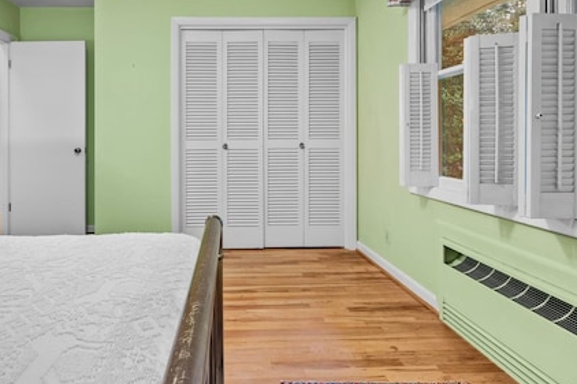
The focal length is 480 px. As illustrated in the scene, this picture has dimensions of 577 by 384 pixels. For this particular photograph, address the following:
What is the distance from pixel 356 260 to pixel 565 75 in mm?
2723

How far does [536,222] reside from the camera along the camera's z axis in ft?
6.69

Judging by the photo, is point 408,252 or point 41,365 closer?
point 41,365

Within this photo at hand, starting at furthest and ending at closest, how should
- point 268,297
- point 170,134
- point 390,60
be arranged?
point 170,134 > point 390,60 > point 268,297

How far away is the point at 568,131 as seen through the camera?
5.99 feet

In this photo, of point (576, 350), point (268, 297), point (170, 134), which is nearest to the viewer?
point (576, 350)

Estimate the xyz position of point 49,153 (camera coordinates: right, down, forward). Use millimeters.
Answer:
(-2595, -416, 4998)

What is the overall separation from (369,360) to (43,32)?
16.2ft

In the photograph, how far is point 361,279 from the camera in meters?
3.71

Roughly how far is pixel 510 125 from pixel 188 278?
5.52 ft

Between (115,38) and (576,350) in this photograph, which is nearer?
(576,350)

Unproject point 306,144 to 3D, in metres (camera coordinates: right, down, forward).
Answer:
(0.17, -0.46, 4.69)

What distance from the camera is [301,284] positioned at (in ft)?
11.6

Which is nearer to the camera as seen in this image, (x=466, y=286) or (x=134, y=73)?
(x=466, y=286)

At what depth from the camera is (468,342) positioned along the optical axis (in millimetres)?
2539

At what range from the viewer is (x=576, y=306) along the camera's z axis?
180 centimetres

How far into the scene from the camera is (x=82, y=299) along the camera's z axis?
796 millimetres

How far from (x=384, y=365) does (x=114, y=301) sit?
1.74m

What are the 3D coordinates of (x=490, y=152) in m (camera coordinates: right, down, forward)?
(0.86, -0.17, 2.19)

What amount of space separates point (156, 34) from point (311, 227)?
235cm

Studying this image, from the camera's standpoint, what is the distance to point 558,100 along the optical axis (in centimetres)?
182

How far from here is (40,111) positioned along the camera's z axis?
4956 mm

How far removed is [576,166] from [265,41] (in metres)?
3.31
